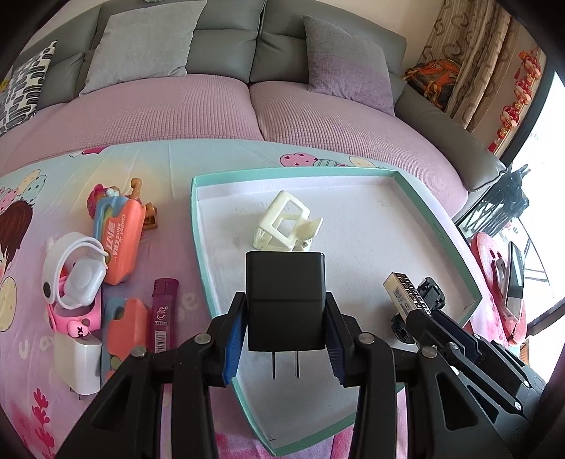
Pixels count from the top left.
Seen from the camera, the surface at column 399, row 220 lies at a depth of 26 cm.
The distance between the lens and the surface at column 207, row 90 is 43 cm.
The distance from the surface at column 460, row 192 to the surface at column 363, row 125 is 47 cm.
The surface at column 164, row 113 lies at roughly 32 cm from the camera.
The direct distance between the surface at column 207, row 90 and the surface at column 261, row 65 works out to 37 cm.
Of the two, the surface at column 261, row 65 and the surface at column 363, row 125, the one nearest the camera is the surface at column 363, row 125.
